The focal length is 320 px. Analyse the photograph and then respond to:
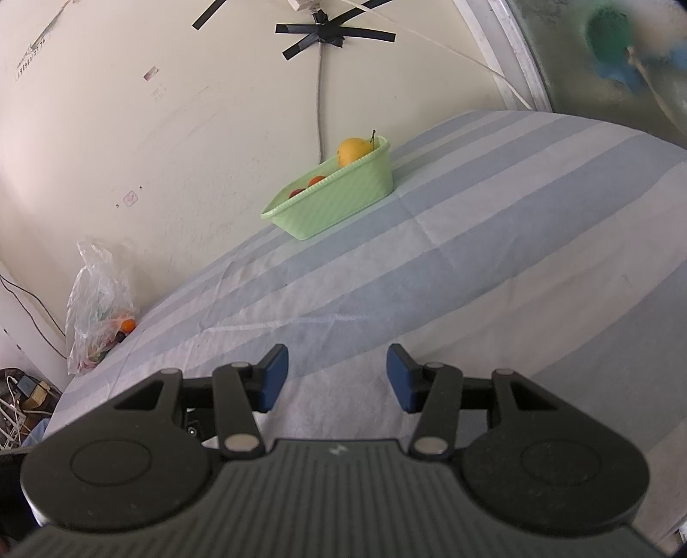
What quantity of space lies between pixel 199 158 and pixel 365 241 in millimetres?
416

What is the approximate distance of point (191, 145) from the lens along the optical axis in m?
0.513

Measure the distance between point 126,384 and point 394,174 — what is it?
1.500ft

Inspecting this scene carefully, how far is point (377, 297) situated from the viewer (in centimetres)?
21.3

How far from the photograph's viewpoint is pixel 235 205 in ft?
1.902

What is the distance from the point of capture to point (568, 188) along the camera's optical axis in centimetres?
18.0

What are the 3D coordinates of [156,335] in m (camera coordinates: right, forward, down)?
(-0.279, 0.429, 0.088)

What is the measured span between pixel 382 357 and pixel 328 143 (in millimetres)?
464

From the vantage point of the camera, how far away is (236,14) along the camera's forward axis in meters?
0.395

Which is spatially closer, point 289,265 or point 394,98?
point 289,265

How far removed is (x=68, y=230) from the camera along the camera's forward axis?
555mm

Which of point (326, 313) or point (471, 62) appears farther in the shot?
point (471, 62)

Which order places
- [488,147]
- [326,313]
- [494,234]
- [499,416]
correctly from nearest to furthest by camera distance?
[499,416] < [494,234] < [326,313] < [488,147]

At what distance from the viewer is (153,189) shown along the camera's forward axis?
0.545m

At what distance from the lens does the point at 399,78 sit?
0.479 metres

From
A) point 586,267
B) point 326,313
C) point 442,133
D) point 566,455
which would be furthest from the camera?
point 442,133

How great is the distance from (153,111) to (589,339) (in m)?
0.673

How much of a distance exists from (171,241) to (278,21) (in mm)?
480

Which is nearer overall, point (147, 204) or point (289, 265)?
point (289, 265)

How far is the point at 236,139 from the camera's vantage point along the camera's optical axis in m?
0.517

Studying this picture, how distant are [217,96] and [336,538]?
0.605 metres

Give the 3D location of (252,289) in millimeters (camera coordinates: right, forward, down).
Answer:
(-95, 349, 13)

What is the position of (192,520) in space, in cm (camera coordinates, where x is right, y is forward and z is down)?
(-2.2, 3.5, 3.7)
